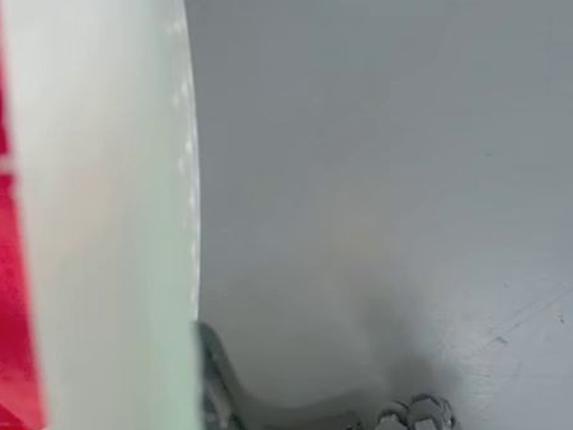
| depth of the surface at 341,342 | 0.42 m. |
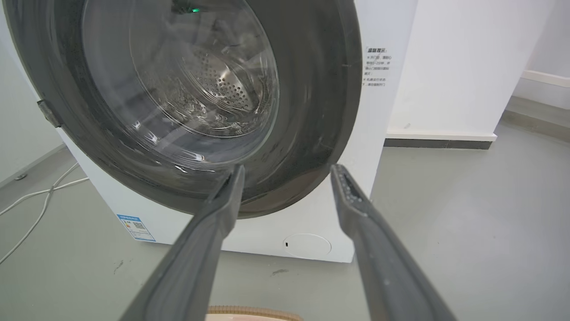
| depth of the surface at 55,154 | 1.16 m. |
